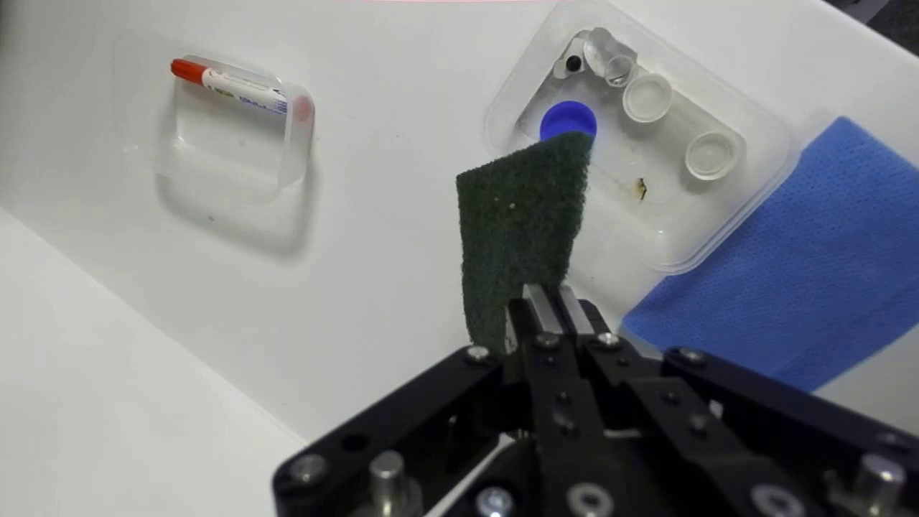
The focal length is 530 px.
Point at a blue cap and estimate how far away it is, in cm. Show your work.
Position in the image: (569, 115)
Endpoints: (541, 121), (594, 117)
Apparent span = sqrt((594 - 541)**2 + (121 - 117)**2) = 53 px
Real span ~ 3.7 cm
Distance = focal length * real span / apparent span = 530 * 3.7 / 53 = 37.0 cm
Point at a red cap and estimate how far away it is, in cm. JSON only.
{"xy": [189, 70], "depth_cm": 43.3}
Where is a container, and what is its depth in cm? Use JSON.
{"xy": [697, 153], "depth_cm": 35.1}
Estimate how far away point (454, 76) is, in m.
0.389
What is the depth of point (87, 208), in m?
0.542
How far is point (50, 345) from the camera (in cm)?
51.4
